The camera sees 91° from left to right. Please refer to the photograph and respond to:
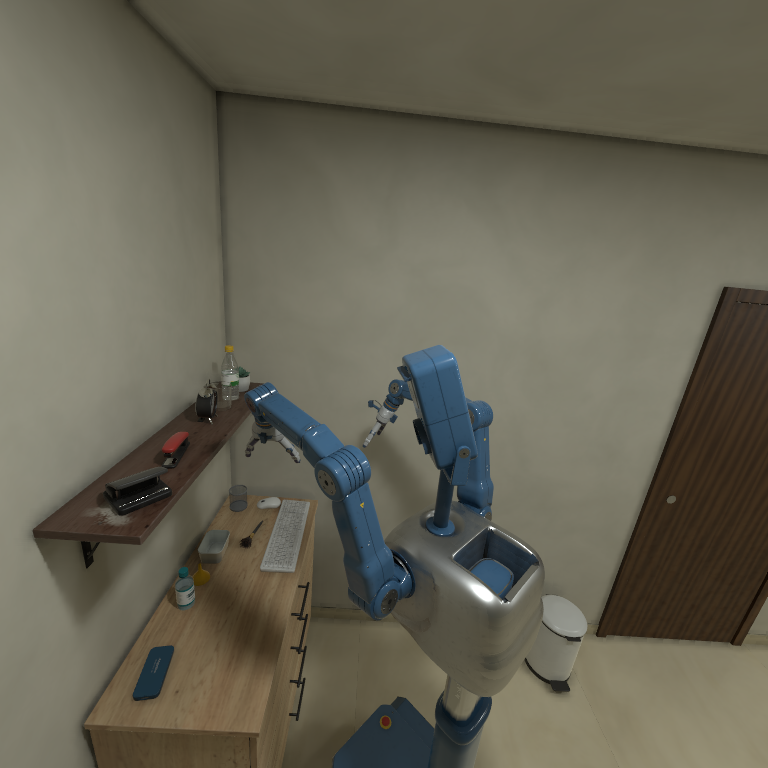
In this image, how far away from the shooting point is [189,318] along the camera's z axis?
1362 mm

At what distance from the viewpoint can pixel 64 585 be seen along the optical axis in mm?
879

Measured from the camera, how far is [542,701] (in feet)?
6.31

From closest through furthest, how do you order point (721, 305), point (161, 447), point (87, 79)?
point (87, 79), point (161, 447), point (721, 305)

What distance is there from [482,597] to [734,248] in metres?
1.84

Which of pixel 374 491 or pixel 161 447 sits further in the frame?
pixel 374 491

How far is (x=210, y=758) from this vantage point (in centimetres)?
103.7

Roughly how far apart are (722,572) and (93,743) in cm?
296.5

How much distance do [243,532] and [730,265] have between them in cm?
242.9

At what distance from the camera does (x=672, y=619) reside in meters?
2.28

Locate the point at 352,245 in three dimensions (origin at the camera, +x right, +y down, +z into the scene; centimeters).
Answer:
(-13.3, -58.6, 159.0)

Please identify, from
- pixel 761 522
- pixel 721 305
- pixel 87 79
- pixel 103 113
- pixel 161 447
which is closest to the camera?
pixel 87 79

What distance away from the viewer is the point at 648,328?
1716 mm

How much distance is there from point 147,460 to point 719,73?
1.84m

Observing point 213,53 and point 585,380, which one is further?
point 585,380

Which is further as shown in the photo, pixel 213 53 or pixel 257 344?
pixel 257 344

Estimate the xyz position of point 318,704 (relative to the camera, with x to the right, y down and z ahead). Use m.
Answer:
(-0.317, 1.549, 1.816)

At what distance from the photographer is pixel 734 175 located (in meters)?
1.52

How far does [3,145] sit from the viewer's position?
0.65 meters

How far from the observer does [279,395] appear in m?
0.95

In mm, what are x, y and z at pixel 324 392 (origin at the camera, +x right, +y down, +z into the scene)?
(-285, 41, 1800)

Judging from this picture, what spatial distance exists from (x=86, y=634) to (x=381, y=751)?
3.891 feet

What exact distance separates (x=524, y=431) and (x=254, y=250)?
151.3 cm
